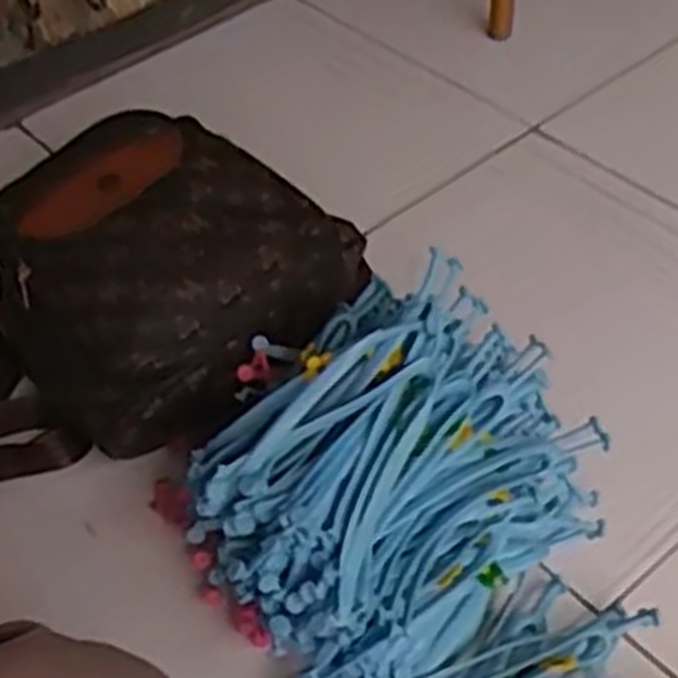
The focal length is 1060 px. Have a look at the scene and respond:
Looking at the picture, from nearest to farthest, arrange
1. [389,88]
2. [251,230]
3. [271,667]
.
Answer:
[271,667], [251,230], [389,88]

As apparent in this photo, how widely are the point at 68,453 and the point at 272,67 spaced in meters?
0.526

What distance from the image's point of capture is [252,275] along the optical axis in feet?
2.539

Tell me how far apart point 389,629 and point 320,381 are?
0.160m

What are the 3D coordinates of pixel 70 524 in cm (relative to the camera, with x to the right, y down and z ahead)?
(-20.3, 14.0, 78.9)

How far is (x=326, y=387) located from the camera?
0.671m

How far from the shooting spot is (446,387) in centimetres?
67.3

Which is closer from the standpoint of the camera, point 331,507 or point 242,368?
point 331,507

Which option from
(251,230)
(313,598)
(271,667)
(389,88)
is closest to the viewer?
(313,598)

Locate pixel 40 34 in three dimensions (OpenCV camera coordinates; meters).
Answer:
(-0.315, -0.322, 1.092)

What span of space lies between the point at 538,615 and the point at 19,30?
76.5cm

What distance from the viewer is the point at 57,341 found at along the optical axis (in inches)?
30.92

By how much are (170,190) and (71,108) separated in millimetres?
394

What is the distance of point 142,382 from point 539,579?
30.8 centimetres

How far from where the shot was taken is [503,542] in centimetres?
69.4

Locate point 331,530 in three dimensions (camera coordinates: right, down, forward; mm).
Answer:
(-5, 115, 647)

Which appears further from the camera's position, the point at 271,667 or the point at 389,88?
the point at 389,88

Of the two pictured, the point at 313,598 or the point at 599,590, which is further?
the point at 599,590

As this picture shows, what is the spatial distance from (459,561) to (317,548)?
9.9cm

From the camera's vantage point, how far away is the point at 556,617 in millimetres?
742

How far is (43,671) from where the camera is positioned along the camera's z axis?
36.5 cm

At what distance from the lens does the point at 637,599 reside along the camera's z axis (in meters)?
0.753

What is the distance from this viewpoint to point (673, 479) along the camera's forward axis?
0.818 meters
